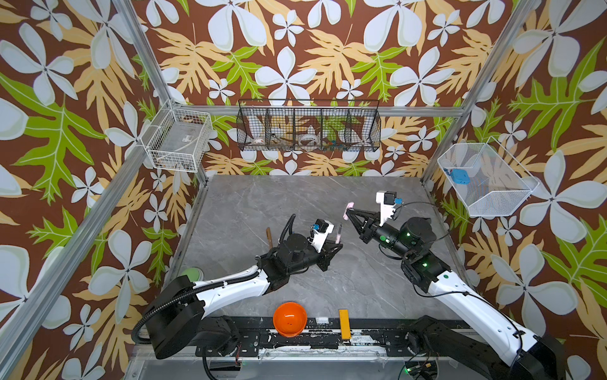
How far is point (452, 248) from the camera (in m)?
1.028
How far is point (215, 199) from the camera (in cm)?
115.0
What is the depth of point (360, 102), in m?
0.936
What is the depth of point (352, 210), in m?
0.683
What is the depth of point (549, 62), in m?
0.633
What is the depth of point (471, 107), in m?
0.920
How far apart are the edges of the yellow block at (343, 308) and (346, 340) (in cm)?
9.4
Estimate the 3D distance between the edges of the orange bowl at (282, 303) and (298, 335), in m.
0.109
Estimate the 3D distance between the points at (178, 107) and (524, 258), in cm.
131.3
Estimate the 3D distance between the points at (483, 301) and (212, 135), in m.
1.122
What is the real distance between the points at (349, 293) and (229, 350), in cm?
44.0
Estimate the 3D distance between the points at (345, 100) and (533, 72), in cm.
56.7
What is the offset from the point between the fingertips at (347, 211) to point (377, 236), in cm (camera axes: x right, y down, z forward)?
6.8, 6.6, -6.3
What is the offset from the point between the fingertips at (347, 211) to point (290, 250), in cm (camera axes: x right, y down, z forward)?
-16.6, 9.4, -11.0
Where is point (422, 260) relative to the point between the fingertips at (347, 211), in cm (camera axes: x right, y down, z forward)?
16.0, 11.7, -11.8
